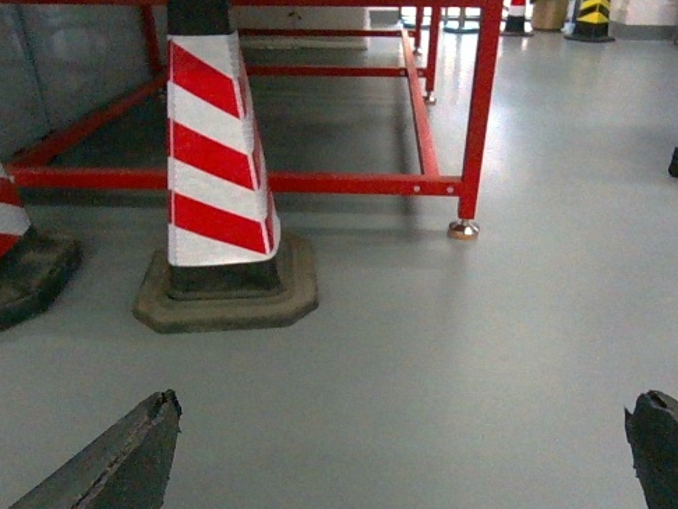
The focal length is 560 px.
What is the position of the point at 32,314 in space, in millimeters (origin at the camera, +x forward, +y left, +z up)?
(1116, 611, -121)

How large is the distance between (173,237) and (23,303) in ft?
1.052

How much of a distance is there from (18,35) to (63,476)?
2012 mm

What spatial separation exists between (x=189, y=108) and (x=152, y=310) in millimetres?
388

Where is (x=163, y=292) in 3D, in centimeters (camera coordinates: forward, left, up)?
(113.2, 35.4, -7.7)

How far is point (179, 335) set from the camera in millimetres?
1059

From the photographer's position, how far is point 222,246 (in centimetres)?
108.0

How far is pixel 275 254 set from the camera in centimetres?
111.6

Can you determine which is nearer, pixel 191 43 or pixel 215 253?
pixel 191 43

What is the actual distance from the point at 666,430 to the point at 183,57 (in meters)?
0.992

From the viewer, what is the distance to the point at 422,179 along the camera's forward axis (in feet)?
4.483

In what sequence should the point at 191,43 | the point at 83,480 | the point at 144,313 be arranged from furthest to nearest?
the point at 144,313
the point at 191,43
the point at 83,480

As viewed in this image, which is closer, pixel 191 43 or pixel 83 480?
pixel 83 480

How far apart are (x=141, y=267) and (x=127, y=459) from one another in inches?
50.65

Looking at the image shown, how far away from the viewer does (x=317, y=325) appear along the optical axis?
1.082 metres

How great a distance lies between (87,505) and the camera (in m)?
0.074

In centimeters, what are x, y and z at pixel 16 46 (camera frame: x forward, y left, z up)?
(171.8, 97.0, 62.4)

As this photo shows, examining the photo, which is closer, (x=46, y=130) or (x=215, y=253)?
(x=215, y=253)

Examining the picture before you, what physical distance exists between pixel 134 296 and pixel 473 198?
817 millimetres

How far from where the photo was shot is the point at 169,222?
106.9 cm

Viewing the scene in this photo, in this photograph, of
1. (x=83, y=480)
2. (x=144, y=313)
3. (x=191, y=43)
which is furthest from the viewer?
(x=144, y=313)

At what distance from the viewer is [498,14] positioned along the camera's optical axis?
3.780 feet

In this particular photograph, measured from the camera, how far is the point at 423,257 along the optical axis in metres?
1.325
